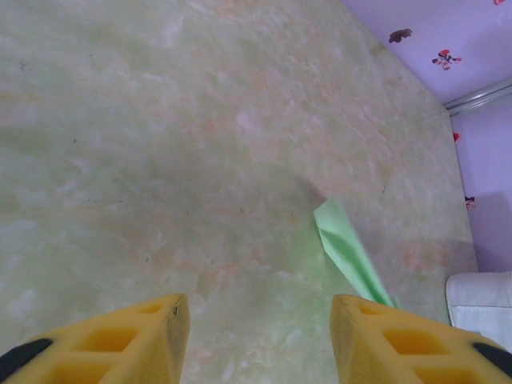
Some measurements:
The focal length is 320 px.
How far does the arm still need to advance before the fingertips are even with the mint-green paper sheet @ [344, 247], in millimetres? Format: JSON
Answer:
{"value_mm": 198}
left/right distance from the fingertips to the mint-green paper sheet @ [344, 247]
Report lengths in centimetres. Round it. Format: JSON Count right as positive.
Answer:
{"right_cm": 9}
